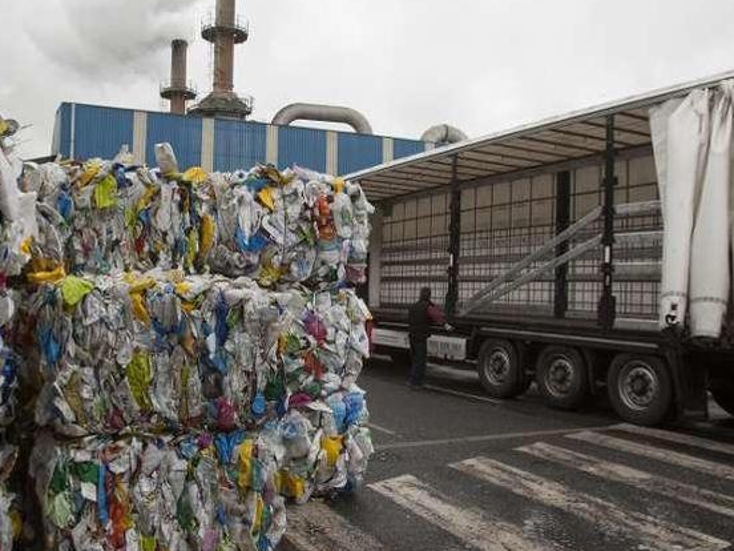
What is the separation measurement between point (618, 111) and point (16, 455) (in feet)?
23.0

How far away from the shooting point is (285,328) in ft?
13.3

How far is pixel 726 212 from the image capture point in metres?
6.53

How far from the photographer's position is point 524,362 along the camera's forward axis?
1004cm

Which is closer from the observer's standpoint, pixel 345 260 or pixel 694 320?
pixel 345 260

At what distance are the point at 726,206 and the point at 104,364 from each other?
554cm

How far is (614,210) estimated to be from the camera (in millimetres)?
8940

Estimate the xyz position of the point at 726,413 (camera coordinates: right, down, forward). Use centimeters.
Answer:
(451, 173, 928)

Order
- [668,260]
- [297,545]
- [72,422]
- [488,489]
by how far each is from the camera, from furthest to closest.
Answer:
1. [668,260]
2. [488,489]
3. [297,545]
4. [72,422]

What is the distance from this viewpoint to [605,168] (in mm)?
8823

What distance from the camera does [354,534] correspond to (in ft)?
15.2

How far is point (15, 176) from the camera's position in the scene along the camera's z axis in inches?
130

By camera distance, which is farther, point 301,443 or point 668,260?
point 668,260

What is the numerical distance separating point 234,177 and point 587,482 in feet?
12.6

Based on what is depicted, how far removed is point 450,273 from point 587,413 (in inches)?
126

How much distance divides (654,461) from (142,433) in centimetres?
503

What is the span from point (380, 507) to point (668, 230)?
12.6 feet

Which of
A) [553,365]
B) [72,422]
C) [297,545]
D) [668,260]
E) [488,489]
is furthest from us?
[553,365]

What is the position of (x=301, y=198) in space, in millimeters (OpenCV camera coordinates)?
(-432, -498, 4594)

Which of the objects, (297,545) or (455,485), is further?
(455,485)

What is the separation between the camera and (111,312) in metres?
3.50

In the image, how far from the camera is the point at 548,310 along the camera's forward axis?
34.0 feet

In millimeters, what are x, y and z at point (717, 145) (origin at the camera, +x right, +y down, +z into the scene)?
(3149, -1172, 6618)
